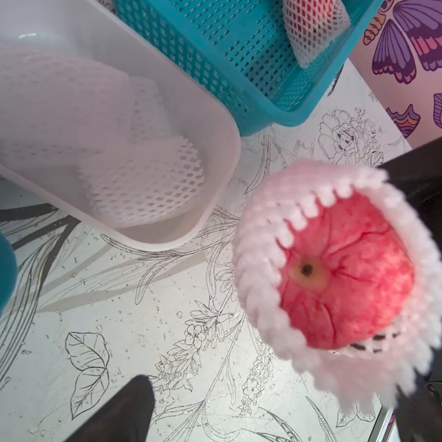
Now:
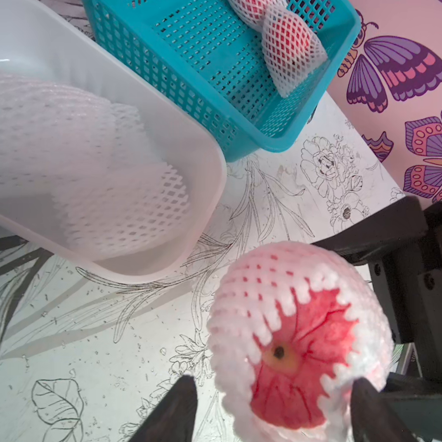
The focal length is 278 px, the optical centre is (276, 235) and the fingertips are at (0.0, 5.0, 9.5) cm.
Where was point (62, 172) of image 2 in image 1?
[87, 145]
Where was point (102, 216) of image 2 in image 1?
[122, 186]
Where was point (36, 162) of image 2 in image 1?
[63, 135]
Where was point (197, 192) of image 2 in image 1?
[212, 166]
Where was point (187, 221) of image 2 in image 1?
[202, 194]
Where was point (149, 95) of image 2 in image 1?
[165, 67]
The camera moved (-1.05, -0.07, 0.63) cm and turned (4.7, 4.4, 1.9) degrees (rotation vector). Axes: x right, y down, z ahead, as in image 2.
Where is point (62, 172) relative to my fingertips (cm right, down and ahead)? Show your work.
Same point in image 1: (87, 145)
Lens distortion: small
Corrected for the turn = (87, 145) rotated by (-4.7, -4.4, -1.9) degrees = (56, 172)
Parallax in x = 56 − 62 = -6 px, too small to triangulate
Depth ≈ 21.0 cm
Right of the camera ≈ -16.1 cm
Down from the camera ≈ -4.5 cm
From the fingertips = (right, down, depth) − fingertips = (-16.1, -4.5, 21.0) − (0.0, 5.0, 9.5) = (-16.1, -9.5, 11.5) cm
Between the fingers? no
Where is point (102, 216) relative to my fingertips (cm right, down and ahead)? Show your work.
Same point in image 1: (122, 186)
Lens distortion: small
Corrected for the turn = (122, 186) rotated by (-4.7, -4.4, -1.9) degrees = (93, 213)
Parallax in x = 93 − 102 = -9 px, too small to triangulate
Depth ≈ 21.8 cm
Right of the camera = (x − centre x) × depth ÷ focal length = (102 − 276) × 21.8 ÷ 278 = -13.6 cm
Down from the camera = (y − centre y) × depth ÷ focal length = (216 − 235) × 21.8 ÷ 278 = -1.5 cm
From the fingertips = (right, down, depth) − fingertips = (-13.6, -1.5, 21.8) − (0.0, 5.0, 9.5) = (-13.6, -6.5, 12.3) cm
Between the fingers? no
